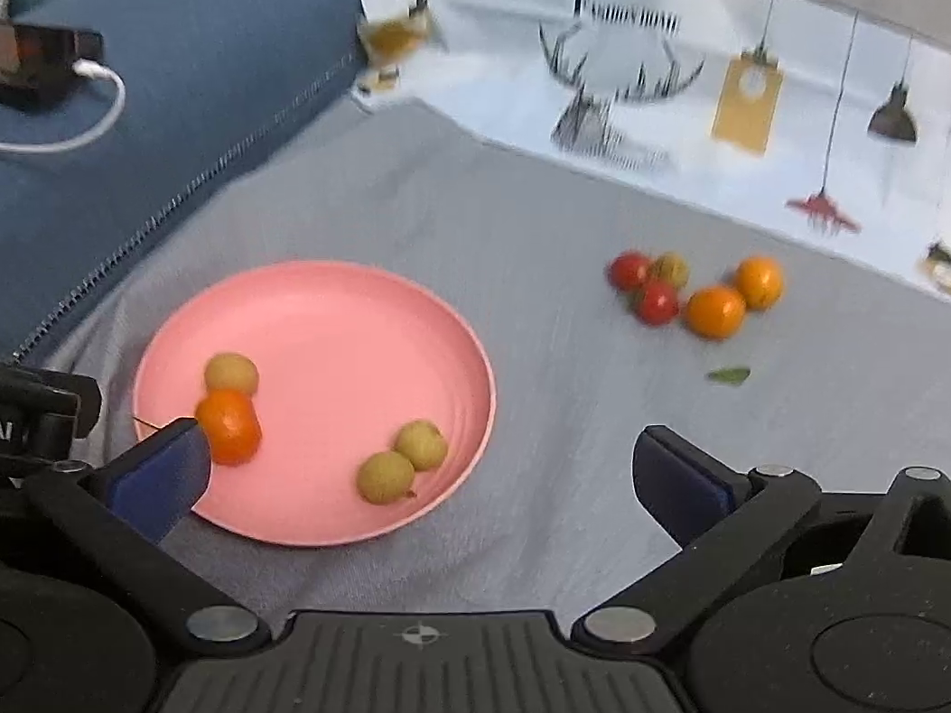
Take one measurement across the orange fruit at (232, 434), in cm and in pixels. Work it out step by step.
Physical size ≈ 4.0 cm
Endpoints: (215, 390), (244, 462)
Size in the image = √((244 − 215)² + (462 − 390)²) = 78 px
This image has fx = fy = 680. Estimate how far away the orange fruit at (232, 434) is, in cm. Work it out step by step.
Distance from the camera = focal length × physical size / size in the image = 680 × 4.0 / 78 = 34.9 cm
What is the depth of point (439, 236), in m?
0.507
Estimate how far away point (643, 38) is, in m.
0.649
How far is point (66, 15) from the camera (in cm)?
42.7
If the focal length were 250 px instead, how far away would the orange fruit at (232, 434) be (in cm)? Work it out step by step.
Distance from the camera = focal length × physical size / size in the image = 250 × 4.0 / 78 = 12.8 cm
